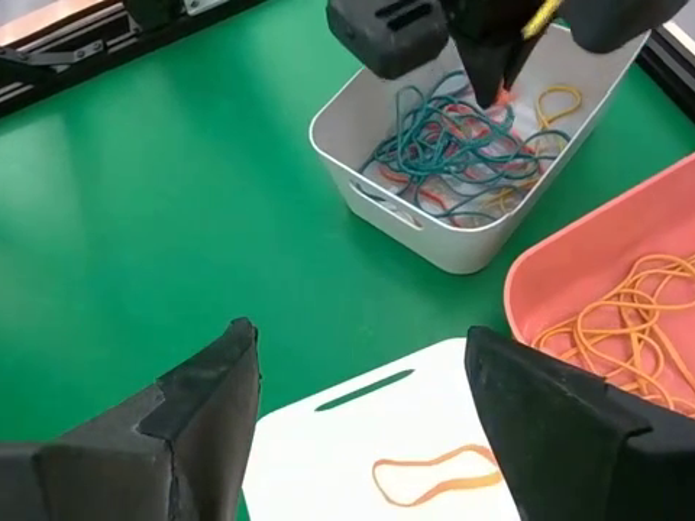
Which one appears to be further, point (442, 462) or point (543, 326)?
point (543, 326)

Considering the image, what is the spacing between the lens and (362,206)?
0.339 metres

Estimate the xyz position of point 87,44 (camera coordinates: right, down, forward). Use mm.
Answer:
(-300, -250, 520)

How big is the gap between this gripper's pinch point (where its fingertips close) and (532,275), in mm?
180

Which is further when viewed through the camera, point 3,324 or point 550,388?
point 3,324

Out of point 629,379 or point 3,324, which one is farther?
point 3,324

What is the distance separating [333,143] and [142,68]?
29.3 cm

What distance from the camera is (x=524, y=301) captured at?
280 mm

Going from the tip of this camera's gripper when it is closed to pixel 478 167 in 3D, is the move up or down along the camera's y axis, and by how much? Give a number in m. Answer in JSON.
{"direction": "up", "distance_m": 0.090}

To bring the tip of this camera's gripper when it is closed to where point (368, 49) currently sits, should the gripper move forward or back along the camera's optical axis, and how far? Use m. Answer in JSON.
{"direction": "forward", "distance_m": 0.093}

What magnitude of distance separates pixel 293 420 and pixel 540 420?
0.183 m

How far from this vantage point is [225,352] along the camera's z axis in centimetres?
8.7

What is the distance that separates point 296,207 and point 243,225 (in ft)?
0.149

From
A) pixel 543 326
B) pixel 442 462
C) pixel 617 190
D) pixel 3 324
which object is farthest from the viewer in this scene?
pixel 3 324

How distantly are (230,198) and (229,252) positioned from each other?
0.052 metres

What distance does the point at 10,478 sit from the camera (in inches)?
1.29

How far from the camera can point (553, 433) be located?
75 millimetres

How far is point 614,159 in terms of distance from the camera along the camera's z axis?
0.347 metres

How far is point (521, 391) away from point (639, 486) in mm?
26

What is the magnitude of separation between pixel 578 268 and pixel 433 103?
7.24 inches

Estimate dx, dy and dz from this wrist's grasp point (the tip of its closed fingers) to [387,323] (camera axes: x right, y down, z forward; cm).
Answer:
(2.2, 2.4, 21.4)

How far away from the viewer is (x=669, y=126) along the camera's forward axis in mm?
351

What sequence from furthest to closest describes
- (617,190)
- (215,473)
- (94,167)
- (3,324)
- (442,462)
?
1. (94,167)
2. (3,324)
3. (617,190)
4. (442,462)
5. (215,473)

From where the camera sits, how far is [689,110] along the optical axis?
0.350 metres

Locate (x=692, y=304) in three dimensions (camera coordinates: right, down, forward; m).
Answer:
(0.202, 0.026, 0.284)

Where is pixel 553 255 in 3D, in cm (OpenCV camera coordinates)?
(11.0, -0.3, 25.7)

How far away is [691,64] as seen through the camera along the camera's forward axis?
352 millimetres
